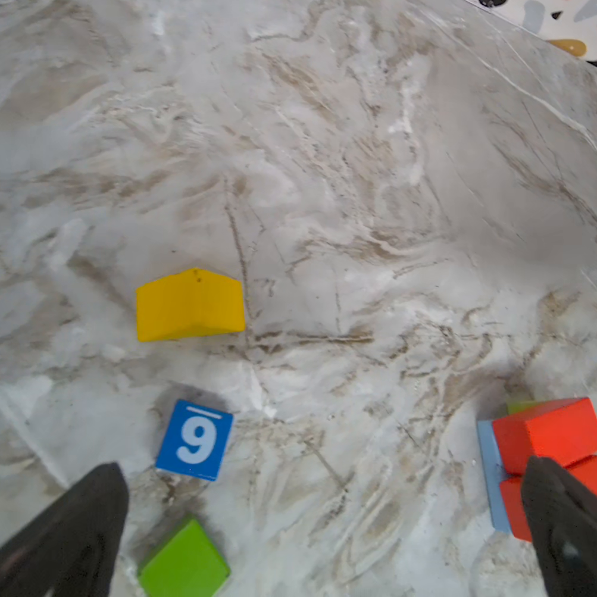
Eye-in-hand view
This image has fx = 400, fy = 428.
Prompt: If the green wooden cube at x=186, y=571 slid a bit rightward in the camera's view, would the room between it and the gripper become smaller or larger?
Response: smaller

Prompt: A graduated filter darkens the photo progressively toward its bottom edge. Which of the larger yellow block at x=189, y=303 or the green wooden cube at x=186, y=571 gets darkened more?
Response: the green wooden cube

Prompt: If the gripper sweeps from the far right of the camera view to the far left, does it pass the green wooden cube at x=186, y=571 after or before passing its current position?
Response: after

